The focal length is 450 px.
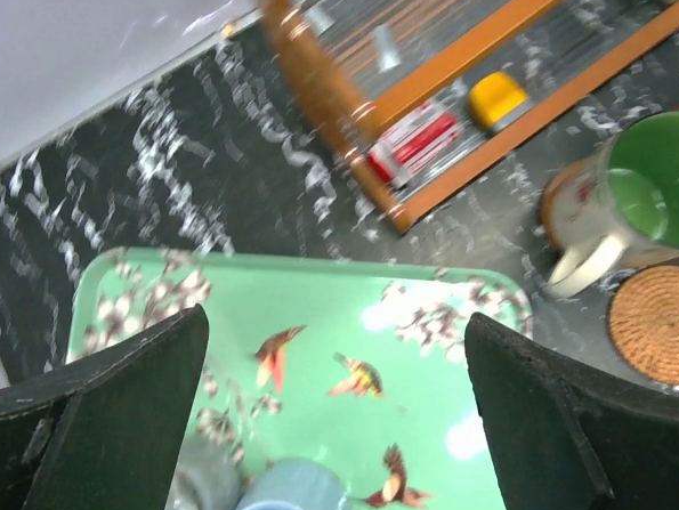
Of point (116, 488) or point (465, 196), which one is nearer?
point (116, 488)

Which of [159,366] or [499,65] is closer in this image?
[159,366]

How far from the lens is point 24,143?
0.51 m

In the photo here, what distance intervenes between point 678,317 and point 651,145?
0.527 ft

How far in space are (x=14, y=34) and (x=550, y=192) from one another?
525mm

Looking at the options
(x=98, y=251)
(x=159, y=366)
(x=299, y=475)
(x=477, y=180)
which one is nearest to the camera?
(x=159, y=366)

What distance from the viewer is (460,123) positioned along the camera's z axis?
458 millimetres

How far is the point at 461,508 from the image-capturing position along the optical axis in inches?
15.52

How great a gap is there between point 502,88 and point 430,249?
0.17 metres

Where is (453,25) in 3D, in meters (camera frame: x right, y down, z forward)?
(0.079, -0.159, 0.312)

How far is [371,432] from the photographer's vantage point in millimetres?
413

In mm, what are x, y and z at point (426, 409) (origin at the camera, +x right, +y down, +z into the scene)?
(80, 143, 412)

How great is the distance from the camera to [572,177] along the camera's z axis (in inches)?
15.11

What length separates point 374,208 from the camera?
455mm

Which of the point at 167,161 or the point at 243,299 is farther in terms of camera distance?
the point at 167,161

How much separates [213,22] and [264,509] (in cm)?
50.1

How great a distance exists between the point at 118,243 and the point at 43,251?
0.09 m

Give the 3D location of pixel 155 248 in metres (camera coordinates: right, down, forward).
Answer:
(-0.195, -0.007, 0.473)

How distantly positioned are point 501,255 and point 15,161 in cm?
54.8

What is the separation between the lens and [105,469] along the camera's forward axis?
8.5 cm

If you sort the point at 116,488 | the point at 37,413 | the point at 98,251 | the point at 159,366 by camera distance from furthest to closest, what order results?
1. the point at 98,251
2. the point at 159,366
3. the point at 116,488
4. the point at 37,413

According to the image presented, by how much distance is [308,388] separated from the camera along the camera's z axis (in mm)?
426

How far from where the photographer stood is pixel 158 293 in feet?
1.51
